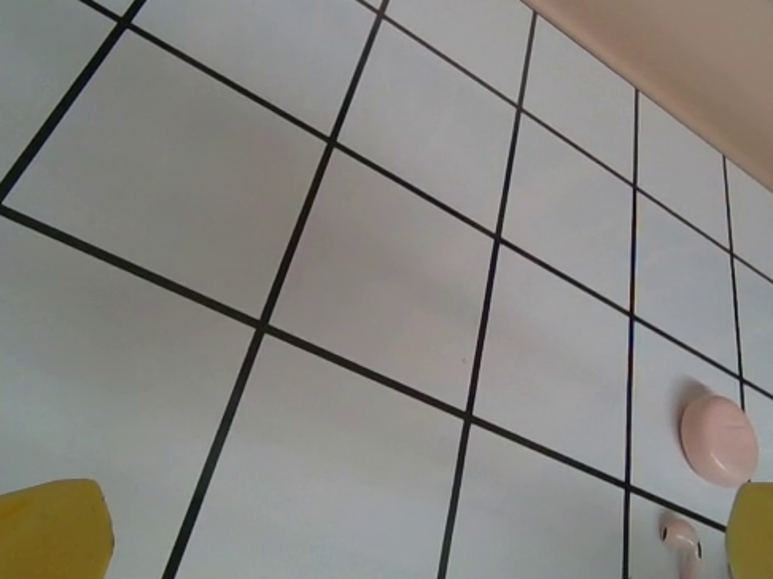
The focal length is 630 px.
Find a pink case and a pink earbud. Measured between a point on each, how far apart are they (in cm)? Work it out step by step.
Pink case: pixel (719, 439), depth ~ 33.9 cm
Pink earbud: pixel (683, 546), depth ~ 31.1 cm
Offset in the image plane ~ 5.6 cm
Depth offset = 33.9 - 31.1 = 2.8 cm
Distance = sqrt(offset in the image plane**2 + depth offset**2) = sqrt(5.6**2 + 2.8**2) = 6.3 cm
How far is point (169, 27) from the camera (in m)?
0.27
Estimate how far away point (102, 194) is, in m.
0.23
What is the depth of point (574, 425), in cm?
31.1
